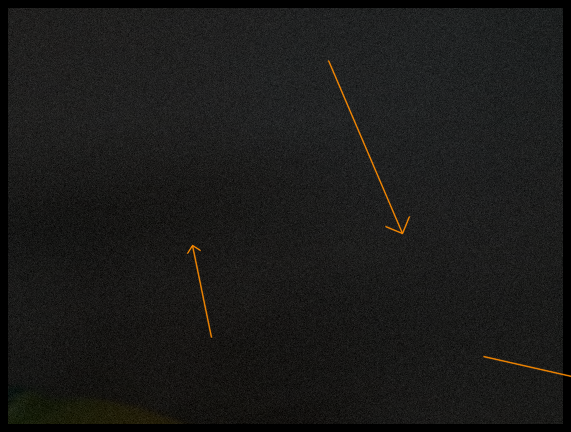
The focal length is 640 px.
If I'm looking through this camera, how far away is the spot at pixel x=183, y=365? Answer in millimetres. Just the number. 194
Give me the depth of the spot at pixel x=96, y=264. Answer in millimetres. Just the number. 188
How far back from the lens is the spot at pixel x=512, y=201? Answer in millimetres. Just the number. 195
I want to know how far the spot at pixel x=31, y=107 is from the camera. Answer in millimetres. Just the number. 182
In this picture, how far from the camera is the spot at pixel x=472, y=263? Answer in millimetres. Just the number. 196
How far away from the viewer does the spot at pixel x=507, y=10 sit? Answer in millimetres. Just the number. 189
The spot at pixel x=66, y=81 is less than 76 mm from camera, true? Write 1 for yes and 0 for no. 0
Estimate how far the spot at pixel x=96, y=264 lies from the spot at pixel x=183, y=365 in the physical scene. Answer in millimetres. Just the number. 41
